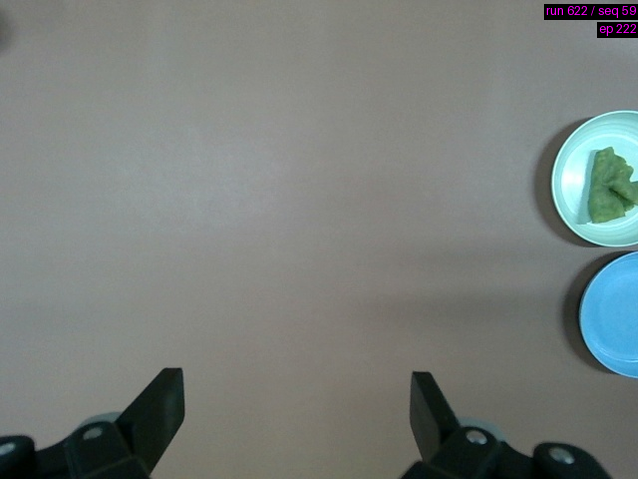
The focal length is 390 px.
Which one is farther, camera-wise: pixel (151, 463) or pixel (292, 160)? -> Pixel (292, 160)
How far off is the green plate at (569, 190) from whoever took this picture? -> 0.584 m
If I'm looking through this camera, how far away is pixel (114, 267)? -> 0.605 m
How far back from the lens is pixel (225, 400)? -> 0.616 m
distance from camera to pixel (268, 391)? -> 0.614 m
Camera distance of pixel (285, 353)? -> 0.610 m
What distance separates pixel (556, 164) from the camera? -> 0.571 m
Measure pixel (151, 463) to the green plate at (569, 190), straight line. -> 0.649 m
